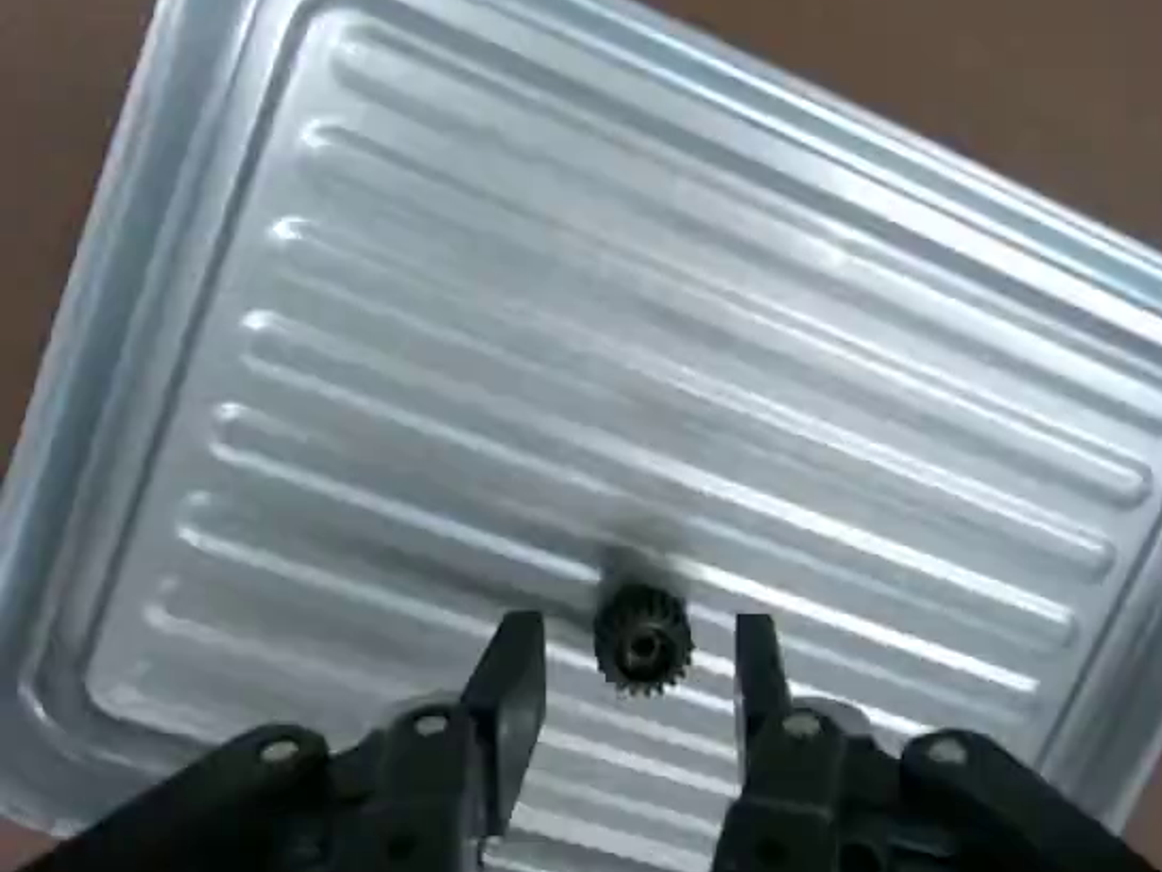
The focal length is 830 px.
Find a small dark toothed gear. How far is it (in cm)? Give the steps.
Pixel: (642, 632)
Opposite edges: (643, 587), (643, 693)
Size in pixels = 693 − 587 = 106 px
Physical size ≈ 2.2 cm
Depth = focal length × physical size / size in pixels = 830 × 2.2 / 106 = 17.2 cm
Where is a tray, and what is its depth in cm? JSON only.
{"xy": [485, 288], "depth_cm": 16.9}
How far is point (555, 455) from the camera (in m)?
0.178
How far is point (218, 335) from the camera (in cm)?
16.4
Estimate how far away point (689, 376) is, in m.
0.178
